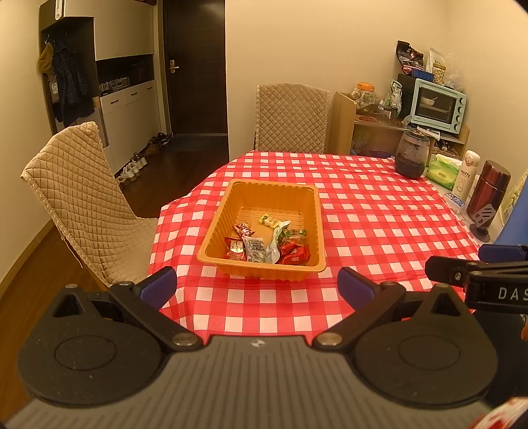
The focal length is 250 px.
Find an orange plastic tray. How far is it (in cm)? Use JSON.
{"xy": [246, 200], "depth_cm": 61.3}
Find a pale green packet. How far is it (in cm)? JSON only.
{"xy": [442, 170], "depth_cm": 74.0}
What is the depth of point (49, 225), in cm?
163.8
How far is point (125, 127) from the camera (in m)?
2.268
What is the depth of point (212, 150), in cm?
287.2
